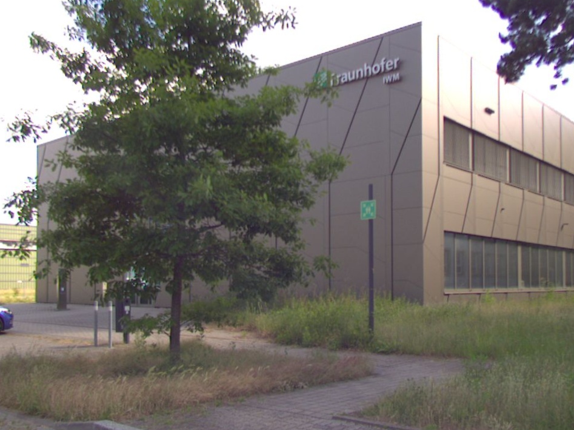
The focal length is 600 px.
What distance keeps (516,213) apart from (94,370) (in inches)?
864

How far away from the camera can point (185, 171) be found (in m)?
9.88

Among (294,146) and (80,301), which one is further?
(80,301)

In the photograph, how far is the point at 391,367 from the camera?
415 inches

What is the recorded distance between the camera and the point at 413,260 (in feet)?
67.5

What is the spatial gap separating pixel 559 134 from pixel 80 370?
96.4 feet

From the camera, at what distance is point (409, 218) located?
20.8 m

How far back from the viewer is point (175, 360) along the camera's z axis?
952cm

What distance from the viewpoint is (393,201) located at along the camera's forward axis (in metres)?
21.2

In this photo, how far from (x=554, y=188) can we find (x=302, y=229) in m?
26.6

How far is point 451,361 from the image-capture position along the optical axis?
1104 centimetres

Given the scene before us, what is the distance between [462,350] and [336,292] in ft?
27.2

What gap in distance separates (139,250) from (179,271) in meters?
1.42

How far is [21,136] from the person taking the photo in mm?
8263

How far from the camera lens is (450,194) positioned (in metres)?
22.4

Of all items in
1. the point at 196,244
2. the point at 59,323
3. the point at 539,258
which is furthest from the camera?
the point at 539,258

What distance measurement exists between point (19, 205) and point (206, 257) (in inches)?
107

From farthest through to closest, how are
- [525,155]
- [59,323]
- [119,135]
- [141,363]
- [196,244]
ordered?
[525,155]
[59,323]
[141,363]
[119,135]
[196,244]

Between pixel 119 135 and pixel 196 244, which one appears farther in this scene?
pixel 119 135

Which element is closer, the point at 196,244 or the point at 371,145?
the point at 196,244

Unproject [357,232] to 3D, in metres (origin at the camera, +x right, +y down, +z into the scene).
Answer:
(2.57, 0.65, 22.17)

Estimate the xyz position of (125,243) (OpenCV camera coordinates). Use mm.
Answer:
(-2265, 394, 8476)

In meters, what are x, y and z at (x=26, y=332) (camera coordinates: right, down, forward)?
(-8.47, 3.72, 19.35)
